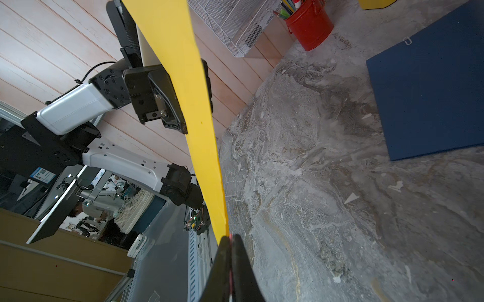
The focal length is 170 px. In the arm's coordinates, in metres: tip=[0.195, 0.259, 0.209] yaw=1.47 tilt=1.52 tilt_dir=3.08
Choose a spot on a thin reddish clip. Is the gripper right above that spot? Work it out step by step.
Thin reddish clip: pixel (231, 272)
Going straight down, the gripper lands: below the picture
Gap right in the picture ≈ 0.009 m
Gap up in the picture ≈ -0.020 m (measured in the arm's xy plane; from this camera angle, the point appears above the landing spot)
Picture right, in the arm's axes = (cos(yaw), sin(yaw)) = (cos(1.47), sin(1.47)) = (0.101, 0.995)
Picture up, in the arm's axes = (-sin(yaw), cos(yaw)) = (-0.995, 0.101)
Move = gap right * picture right + gap up * picture up = 0.009 * (0.101, 0.995) + (-0.020) * (-0.995, 0.101) = (0.021, 0.007) m
New position = tip + move = (0.195, 0.259) + (0.021, 0.007) = (0.216, 0.266) m
Distance to move = sqrt(0.021^2 + 0.007^2) = 0.022 m
Lined up (within 0.02 m)? 0.022 >= 0.02, so no
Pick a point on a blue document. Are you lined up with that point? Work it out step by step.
Blue document: pixel (429, 91)
Going straight down, the gripper lands: below the picture
Gap right in the picture ≈ 0.222 m
Gap up in the picture ≈ 0.187 m
Picture right, in the arm's axes = (cos(yaw), sin(yaw)) = (cos(1.47), sin(1.47)) = (0.101, 0.995)
Picture up, in the arm's axes = (-sin(yaw), cos(yaw)) = (-0.995, 0.101)
Move = gap right * picture right + gap up * picture up = 0.222 * (0.101, 0.995) + 0.187 * (-0.995, 0.101) = (-0.164, 0.240) m
New position = tip + move = (0.195, 0.259) + (-0.164, 0.240) = (0.031, 0.499) m
Distance to move = sqrt((-0.164)^2 + 0.240^2) = 0.291 m
Lined up (within 0.02 m)? 0.291 >= 0.02, so no
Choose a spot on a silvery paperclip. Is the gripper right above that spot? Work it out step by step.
Silvery paperclip: pixel (407, 40)
Going straight down, the gripper lands: below the picture
Gap right in the picture ≈ 0.280 m
Gap up in the picture ≈ 0.283 m
Picture right, in the arm's axes = (cos(yaw), sin(yaw)) = (cos(1.47), sin(1.47)) = (0.101, 0.995)
Picture up, in the arm's axes = (-sin(yaw), cos(yaw)) = (-0.995, 0.101)
Move = gap right * picture right + gap up * picture up = 0.280 * (0.101, 0.995) + 0.283 * (-0.995, 0.101) = (-0.253, 0.307) m
New position = tip + move = (0.195, 0.259) + (-0.253, 0.307) = (-0.058, 0.566) m
Distance to move = sqrt((-0.253)^2 + 0.307^2) = 0.398 m
Lined up (within 0.02 m)? 0.398 >= 0.02, so no
